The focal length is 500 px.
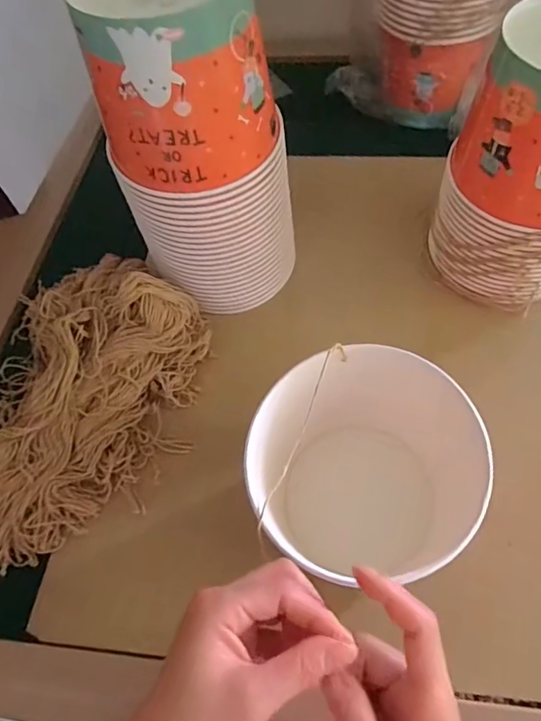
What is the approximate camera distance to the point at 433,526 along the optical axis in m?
0.422

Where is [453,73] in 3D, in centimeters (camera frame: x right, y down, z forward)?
(23.2, -36.6, 60.6)

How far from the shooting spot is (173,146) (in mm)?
381

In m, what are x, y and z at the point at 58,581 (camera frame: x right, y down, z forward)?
(-0.182, 0.189, 0.453)

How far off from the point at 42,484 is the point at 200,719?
0.977ft

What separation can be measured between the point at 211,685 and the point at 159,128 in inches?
13.87

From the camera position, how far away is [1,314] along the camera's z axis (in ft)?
1.927

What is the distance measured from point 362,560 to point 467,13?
1.954ft

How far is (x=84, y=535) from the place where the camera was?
18.43 inches

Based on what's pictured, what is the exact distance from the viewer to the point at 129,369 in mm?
498

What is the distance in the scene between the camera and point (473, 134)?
429 millimetres

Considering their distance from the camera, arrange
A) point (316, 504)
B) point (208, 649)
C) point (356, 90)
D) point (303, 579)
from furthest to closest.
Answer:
point (356, 90)
point (316, 504)
point (303, 579)
point (208, 649)

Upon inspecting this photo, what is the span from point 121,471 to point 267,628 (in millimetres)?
236

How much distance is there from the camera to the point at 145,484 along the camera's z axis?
484 millimetres

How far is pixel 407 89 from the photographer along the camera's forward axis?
66.4 cm

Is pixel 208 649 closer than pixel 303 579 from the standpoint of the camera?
Yes

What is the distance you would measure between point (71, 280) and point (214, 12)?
33.1 centimetres

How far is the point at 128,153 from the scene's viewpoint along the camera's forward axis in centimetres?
39.9

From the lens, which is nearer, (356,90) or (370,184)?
(370,184)

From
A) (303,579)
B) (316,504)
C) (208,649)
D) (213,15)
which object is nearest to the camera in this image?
(208,649)

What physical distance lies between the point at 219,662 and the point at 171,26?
1.199 feet

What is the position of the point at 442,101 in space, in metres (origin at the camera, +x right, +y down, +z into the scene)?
(0.232, -0.349, 0.645)
